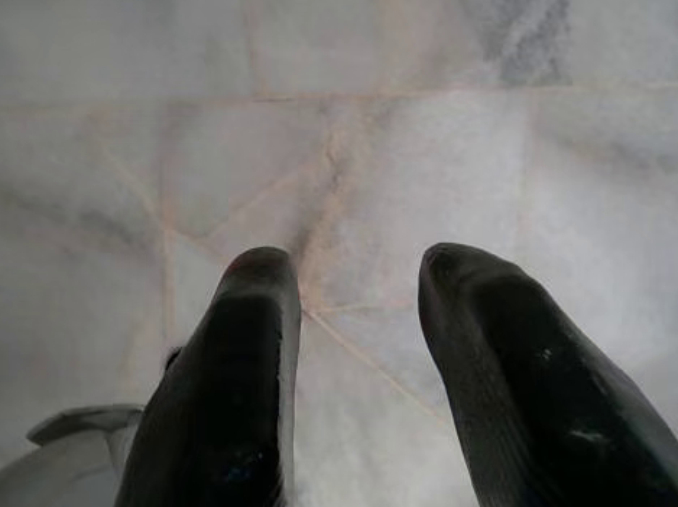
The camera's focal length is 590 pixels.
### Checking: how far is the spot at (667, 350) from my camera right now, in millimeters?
Roughly 696 millimeters.

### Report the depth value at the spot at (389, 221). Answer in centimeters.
Somewhere near 68.4 centimeters.

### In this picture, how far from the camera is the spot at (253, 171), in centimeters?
It's roughly 68.0 centimeters from the lens.

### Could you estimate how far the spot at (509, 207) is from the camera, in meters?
I'd estimate 0.694 meters.

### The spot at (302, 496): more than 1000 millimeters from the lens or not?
nope

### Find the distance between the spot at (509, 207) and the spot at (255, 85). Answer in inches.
Straight line: 13.2 inches.

